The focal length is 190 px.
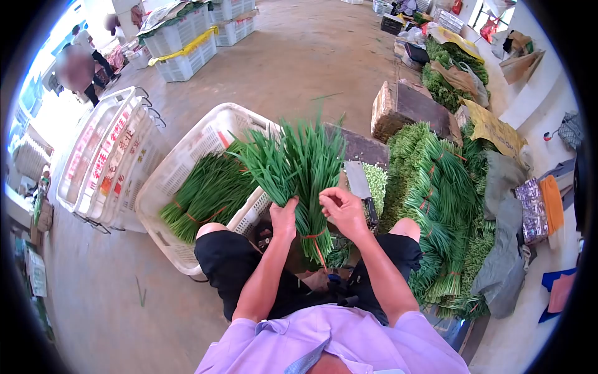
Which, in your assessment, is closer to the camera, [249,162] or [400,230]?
[249,162]

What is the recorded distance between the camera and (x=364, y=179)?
762 millimetres

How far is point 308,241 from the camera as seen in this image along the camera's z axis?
582 millimetres

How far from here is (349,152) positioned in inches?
32.41

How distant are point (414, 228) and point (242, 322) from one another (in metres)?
0.576

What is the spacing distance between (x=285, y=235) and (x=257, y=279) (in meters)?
0.136

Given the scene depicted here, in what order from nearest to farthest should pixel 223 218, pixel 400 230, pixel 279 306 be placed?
pixel 279 306, pixel 400 230, pixel 223 218

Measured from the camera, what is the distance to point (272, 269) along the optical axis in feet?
1.435

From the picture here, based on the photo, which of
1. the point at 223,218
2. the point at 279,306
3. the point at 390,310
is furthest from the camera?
the point at 223,218

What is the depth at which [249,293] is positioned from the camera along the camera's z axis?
0.406m

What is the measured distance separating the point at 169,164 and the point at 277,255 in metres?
0.667

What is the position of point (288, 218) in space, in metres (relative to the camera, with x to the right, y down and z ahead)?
(-0.023, 0.079, 0.491)

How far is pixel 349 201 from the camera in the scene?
1.291 feet

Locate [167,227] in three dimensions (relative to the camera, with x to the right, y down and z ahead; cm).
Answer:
(-59.1, 18.0, 71.2)

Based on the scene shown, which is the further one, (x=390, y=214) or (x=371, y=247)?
(x=390, y=214)

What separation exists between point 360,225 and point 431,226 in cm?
59.1

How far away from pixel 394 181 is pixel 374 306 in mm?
733

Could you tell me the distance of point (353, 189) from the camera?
28.70 inches

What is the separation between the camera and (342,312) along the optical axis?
380 mm

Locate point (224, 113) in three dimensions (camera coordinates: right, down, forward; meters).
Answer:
(-0.361, -0.374, 0.850)

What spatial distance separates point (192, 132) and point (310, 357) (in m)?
0.890

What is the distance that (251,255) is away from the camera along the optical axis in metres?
0.478
